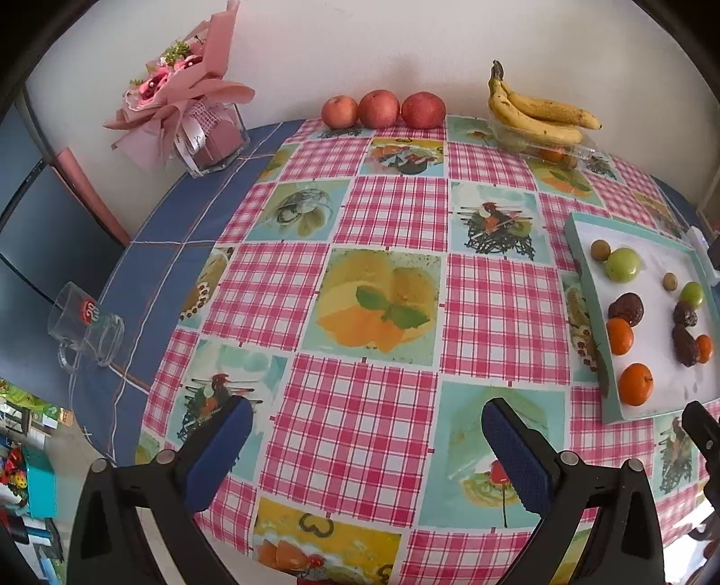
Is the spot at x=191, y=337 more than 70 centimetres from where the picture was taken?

no

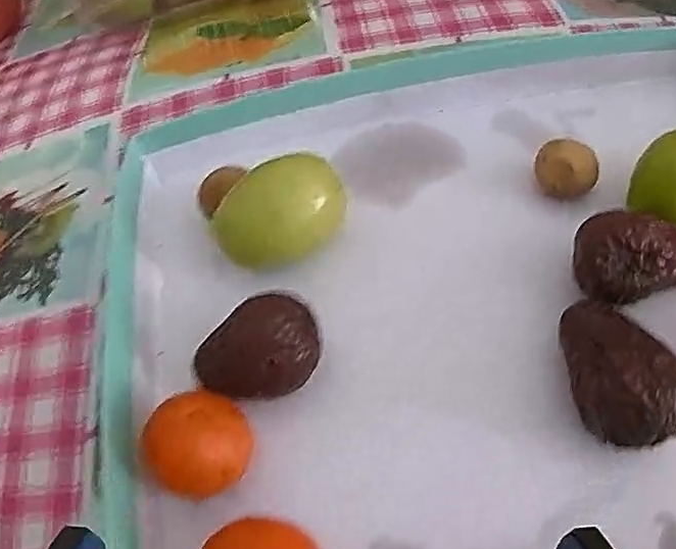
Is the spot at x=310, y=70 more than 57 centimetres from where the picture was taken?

no

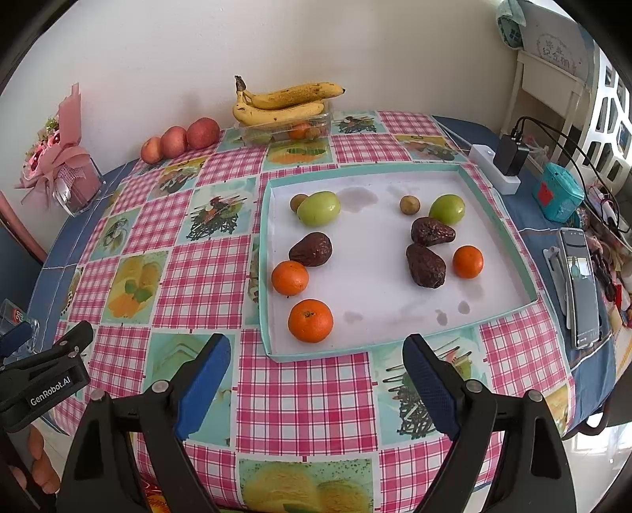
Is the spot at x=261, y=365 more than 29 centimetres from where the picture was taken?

no

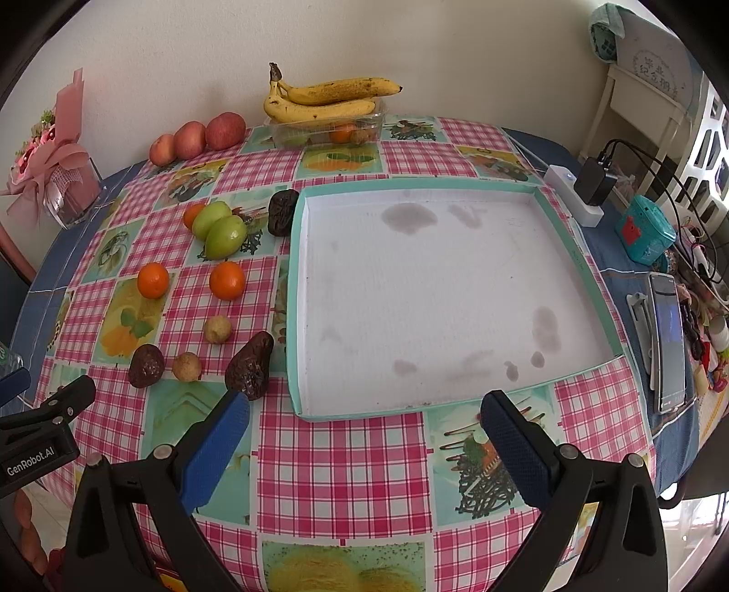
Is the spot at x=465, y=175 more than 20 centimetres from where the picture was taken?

yes

